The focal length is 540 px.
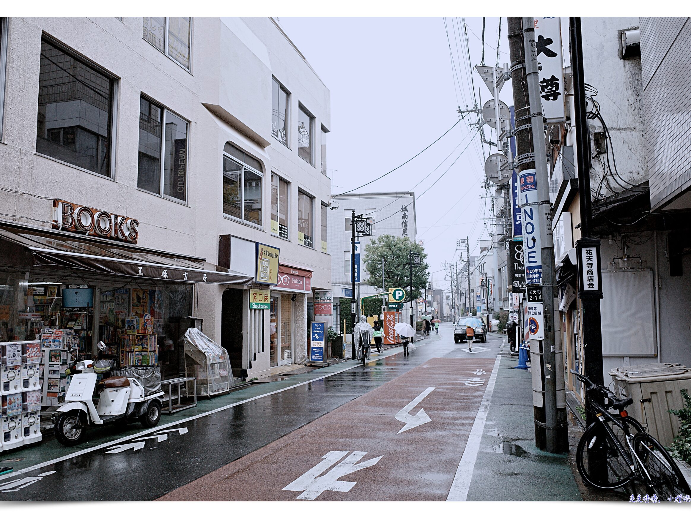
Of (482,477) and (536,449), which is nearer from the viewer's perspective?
(482,477)

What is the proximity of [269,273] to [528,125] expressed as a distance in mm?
12537

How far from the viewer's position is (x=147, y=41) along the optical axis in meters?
13.9

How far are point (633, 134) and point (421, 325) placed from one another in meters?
47.1

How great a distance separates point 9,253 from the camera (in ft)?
31.7

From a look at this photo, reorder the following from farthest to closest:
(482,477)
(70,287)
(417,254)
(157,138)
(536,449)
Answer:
(417,254) > (157,138) > (70,287) > (536,449) > (482,477)

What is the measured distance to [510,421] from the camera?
1052 centimetres

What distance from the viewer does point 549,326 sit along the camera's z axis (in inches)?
320

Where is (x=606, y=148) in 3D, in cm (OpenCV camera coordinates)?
(531, -224, 1100)

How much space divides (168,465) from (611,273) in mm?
8460

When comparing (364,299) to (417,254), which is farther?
(417,254)

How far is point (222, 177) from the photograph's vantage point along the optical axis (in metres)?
17.2

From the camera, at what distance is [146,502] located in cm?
601

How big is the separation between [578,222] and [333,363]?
14.3 meters

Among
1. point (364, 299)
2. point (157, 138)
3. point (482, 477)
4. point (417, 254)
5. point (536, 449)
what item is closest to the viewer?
point (482, 477)

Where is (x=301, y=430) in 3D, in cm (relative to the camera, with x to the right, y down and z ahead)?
(-79, 309, 981)

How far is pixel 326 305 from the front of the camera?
25.0 m

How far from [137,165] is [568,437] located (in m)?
11.2

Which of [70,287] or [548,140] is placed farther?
[548,140]

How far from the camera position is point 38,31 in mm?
10537

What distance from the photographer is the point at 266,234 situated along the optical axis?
20222 mm

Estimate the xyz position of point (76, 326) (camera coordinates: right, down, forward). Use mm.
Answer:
(-5654, 1429, 11502)

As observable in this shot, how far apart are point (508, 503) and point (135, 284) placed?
10262 millimetres
